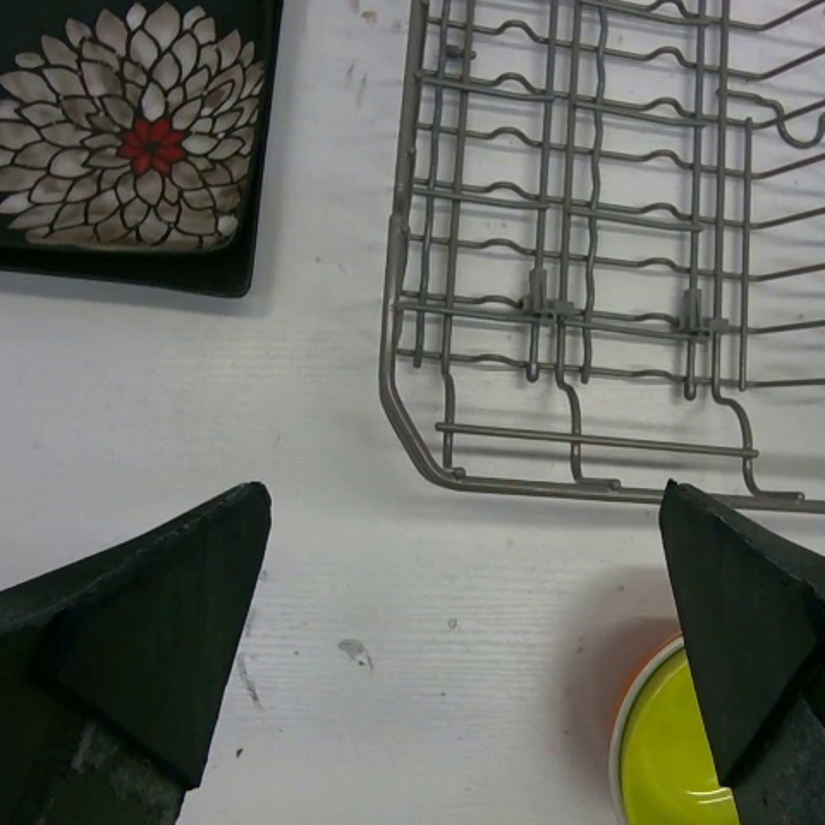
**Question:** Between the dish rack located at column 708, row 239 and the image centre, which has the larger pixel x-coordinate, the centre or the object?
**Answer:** The object.

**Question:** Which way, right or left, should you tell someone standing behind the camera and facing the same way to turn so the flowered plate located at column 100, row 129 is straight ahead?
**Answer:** Left.

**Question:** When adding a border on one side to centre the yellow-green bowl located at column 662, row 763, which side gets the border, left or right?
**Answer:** Right.

